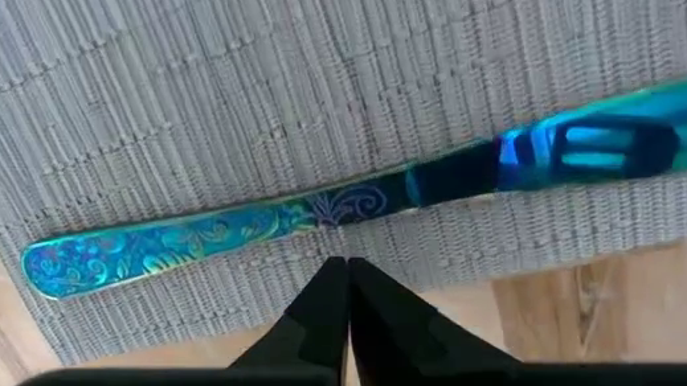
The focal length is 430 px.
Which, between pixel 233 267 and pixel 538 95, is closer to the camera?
pixel 538 95

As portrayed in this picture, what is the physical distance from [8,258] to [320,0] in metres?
0.12

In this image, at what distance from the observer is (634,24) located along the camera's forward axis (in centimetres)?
8.9

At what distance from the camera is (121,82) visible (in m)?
0.10

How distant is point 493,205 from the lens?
104mm

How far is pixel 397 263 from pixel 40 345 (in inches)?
4.92

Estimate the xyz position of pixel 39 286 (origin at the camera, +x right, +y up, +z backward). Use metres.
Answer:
(-0.094, -0.029, -0.124)

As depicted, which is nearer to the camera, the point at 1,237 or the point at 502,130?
the point at 502,130

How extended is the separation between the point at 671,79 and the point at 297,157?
0.08 meters

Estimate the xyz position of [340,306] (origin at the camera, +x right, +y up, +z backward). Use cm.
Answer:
(-0.1, -2.0, -7.6)

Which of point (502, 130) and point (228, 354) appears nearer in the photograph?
point (502, 130)

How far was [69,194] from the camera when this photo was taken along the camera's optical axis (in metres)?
0.12

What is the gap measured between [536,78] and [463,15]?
0.02 metres

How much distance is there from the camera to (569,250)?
10.5 cm

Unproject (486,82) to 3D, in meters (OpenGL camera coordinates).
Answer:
(0.030, 0.024, -0.095)

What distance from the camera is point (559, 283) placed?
10.8cm

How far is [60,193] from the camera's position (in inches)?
4.57

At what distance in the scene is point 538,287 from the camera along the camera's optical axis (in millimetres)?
109

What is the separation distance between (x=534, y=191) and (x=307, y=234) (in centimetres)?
5.5

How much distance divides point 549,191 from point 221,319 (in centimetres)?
9.4

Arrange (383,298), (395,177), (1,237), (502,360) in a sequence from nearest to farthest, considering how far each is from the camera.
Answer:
(502,360) < (383,298) < (395,177) < (1,237)

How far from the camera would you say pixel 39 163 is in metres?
0.11

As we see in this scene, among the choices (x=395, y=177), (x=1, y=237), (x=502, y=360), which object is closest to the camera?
(x=502, y=360)
